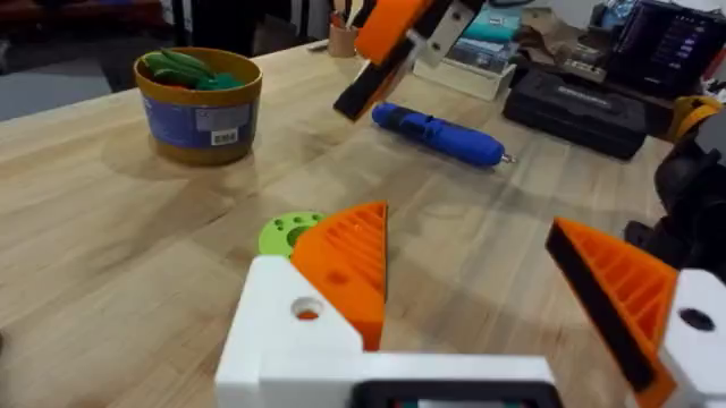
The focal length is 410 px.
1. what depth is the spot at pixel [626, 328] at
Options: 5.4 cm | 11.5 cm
11.5 cm
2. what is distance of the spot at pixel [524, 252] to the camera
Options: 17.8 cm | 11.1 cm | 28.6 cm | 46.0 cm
46.0 cm
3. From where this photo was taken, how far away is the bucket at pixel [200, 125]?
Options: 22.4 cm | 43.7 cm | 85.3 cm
43.7 cm
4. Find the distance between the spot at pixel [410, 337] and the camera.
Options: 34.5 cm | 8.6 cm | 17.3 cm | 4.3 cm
34.5 cm
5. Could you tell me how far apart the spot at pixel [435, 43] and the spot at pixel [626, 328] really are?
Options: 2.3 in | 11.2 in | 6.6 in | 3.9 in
11.2 in
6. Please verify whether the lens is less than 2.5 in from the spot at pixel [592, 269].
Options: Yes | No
No
